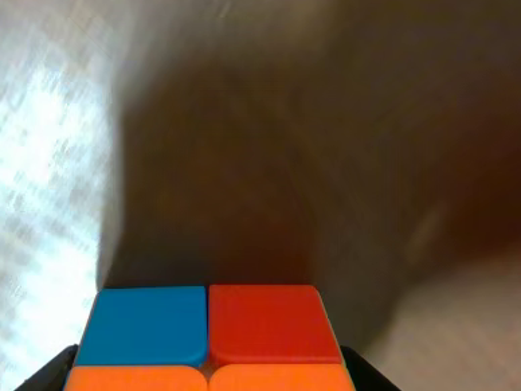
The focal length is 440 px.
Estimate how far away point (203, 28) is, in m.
0.07
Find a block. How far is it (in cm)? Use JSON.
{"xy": [147, 329], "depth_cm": 8.3}
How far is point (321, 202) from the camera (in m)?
0.09
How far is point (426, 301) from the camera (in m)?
0.10
